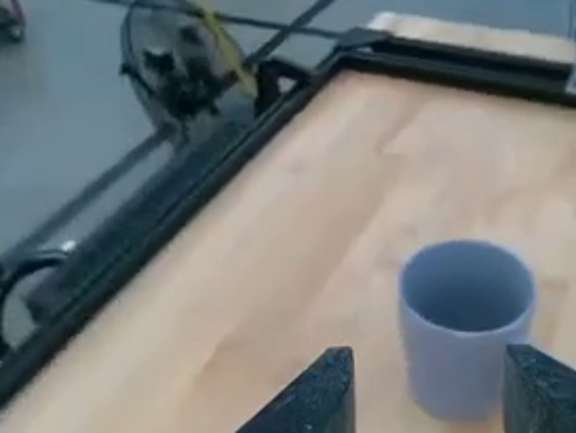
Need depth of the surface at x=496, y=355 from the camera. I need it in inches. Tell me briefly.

Looking through the camera, the surface at x=496, y=355 is about 15.7 in away.

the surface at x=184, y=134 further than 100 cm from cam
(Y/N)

Y.

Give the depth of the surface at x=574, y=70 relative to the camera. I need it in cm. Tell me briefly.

Measured from the camera, the surface at x=574, y=70 is 79.1 cm away.

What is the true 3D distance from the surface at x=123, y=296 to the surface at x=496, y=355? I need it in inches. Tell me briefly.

The Euclidean distance from the surface at x=123, y=296 to the surface at x=496, y=355 measures 13.1 in.

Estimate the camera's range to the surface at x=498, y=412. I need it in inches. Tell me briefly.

The surface at x=498, y=412 sits 18.0 in from the camera.

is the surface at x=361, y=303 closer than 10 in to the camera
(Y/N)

N.

